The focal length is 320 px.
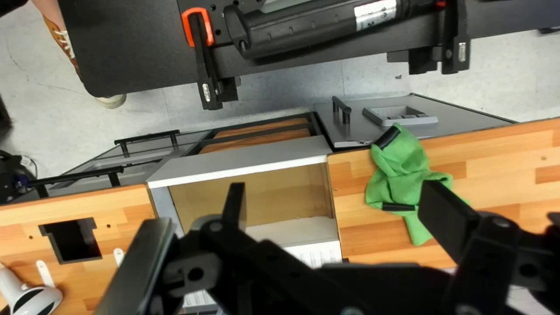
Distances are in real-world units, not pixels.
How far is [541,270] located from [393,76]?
37.83 inches

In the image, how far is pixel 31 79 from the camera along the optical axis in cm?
108.8

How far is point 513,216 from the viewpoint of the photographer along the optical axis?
535 millimetres

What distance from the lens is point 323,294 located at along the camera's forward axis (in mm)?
74

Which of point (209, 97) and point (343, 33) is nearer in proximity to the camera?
point (343, 33)

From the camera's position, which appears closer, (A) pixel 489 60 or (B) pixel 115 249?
(B) pixel 115 249

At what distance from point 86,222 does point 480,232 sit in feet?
2.25

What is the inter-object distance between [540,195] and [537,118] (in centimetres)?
63.6

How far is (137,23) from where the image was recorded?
36.0 centimetres

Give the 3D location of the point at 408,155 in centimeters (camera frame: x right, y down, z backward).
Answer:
(19.9, -0.5, -49.5)

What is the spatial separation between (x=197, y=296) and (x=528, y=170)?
634mm

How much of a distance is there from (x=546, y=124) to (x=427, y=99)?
0.39m

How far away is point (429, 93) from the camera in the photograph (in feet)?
3.27

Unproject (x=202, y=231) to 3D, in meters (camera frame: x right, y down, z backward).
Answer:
(-0.026, 0.025, -0.111)

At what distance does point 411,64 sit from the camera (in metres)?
0.42

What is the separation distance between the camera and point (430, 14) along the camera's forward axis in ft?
1.09

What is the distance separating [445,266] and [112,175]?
0.65 metres

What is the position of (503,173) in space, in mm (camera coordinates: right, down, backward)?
(357, 25, -513)

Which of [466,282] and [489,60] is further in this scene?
[489,60]

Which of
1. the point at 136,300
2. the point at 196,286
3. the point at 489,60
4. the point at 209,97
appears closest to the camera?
the point at 136,300

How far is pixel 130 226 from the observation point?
24.15 inches

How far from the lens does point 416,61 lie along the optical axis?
0.40 meters

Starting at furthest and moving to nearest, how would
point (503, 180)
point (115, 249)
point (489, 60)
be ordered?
point (489, 60), point (115, 249), point (503, 180)
